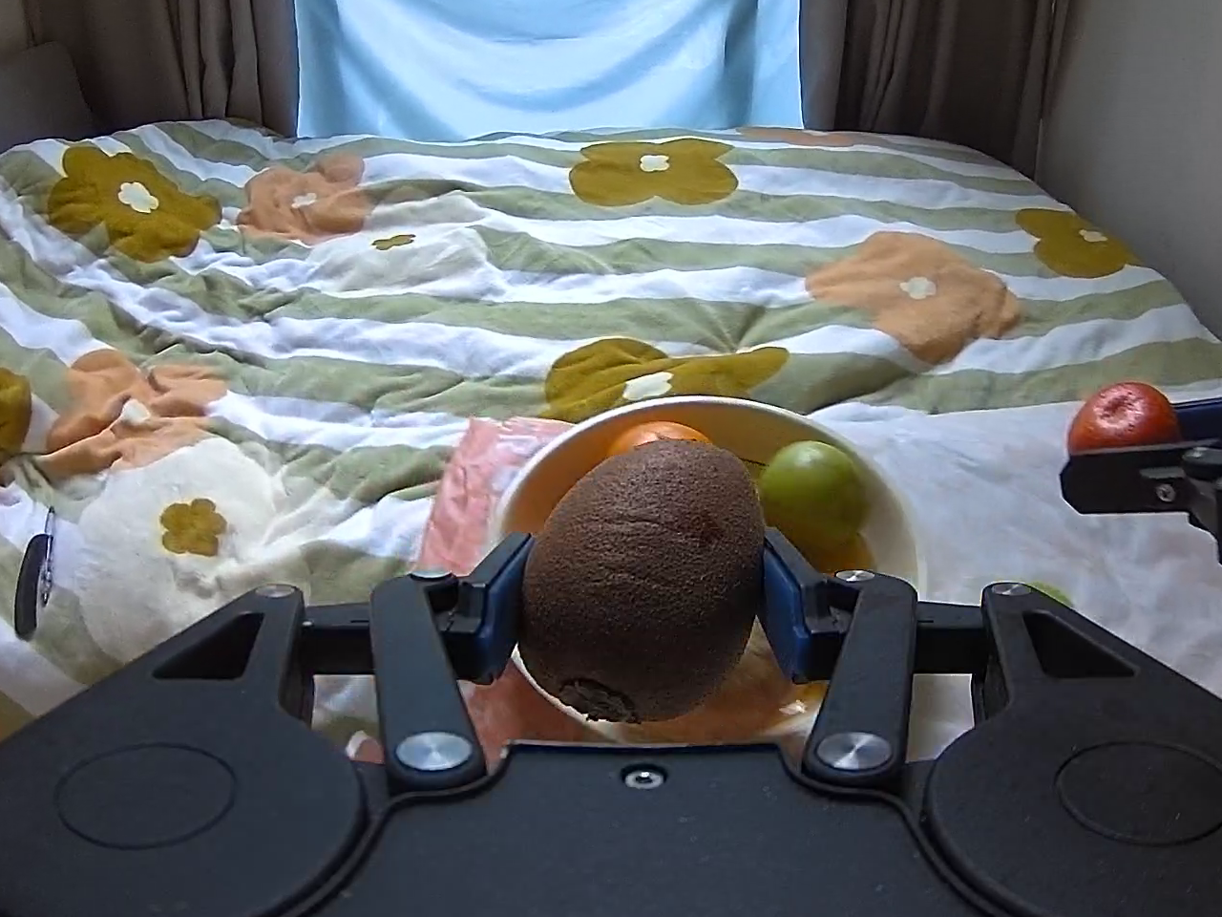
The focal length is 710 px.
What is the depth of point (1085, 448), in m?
0.176
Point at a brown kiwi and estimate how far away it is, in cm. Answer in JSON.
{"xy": [640, 594], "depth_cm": 11.4}
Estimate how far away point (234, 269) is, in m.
0.909
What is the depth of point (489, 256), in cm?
92.7
